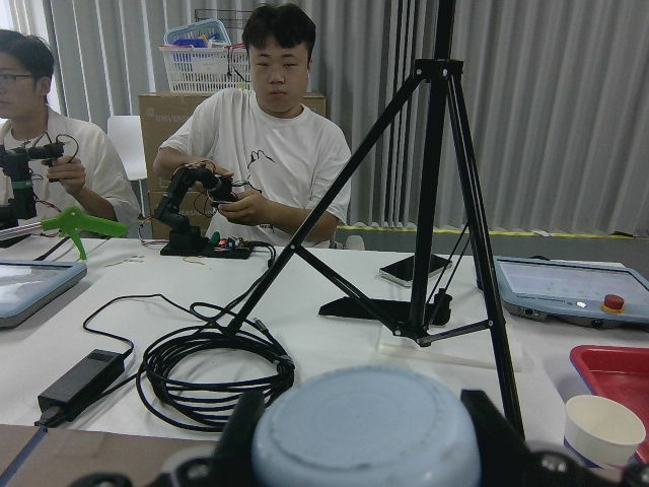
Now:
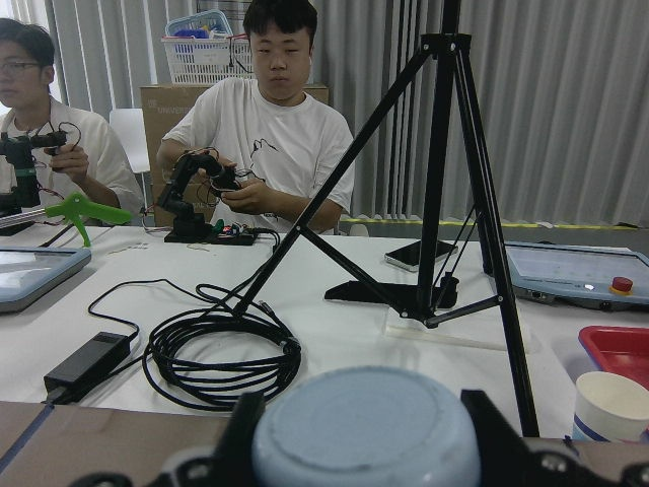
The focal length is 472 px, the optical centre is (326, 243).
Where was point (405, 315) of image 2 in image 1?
[398, 333]
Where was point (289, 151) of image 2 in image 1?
[286, 163]
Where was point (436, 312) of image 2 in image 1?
[429, 331]
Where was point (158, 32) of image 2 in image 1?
[157, 41]
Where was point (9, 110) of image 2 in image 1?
[5, 120]
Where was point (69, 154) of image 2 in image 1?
[66, 166]
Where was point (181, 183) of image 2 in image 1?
[177, 195]
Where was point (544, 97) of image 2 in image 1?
[540, 107]
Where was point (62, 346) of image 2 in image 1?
[56, 363]
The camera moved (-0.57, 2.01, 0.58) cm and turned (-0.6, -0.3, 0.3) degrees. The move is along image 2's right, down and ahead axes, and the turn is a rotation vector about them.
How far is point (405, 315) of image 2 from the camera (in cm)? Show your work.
Same point in image 1: (398, 333)
Lens distortion: small
Without the rotation = (398, 333) rotated by (0.6, 0.3, -0.3) degrees = (401, 328)
Shift in y = 328 - 315 = 13 px
Pixels from centre = 328 - 243 = 85 px
Depth = (focal length * move down - pixels from centre * move ahead) / shift = (472 * 2.01 - 85 * 0.58) / 13 = (948.72 - 49.3) / 13 = 899.42 / 13 = 69.2 cm
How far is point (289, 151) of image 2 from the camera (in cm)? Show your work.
Same point in image 1: (286, 163)
Lens distortion: small
Without the rotation = (286, 163) rotated by (0.6, 0.3, -0.3) degrees = (288, 158)
Shift in y = 158 - 151 = 7 px, too small to triangulate
Depth by eye: about 141.0 cm
